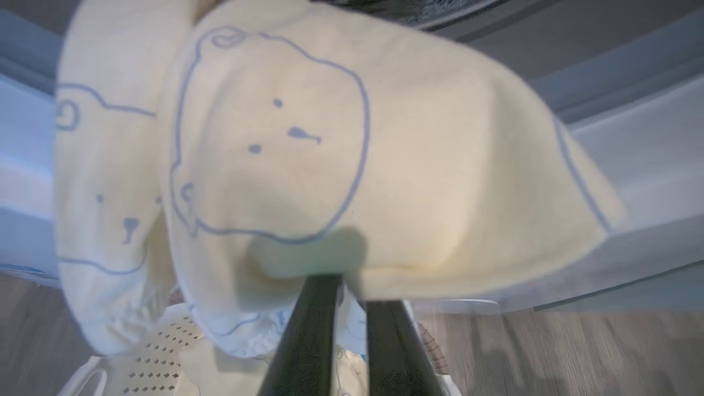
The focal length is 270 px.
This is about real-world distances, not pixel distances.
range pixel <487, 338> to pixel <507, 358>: 3.9 cm
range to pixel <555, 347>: 41.5 cm
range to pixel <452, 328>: 40.4 cm
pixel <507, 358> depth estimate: 39.2 cm
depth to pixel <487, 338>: 40.2 cm
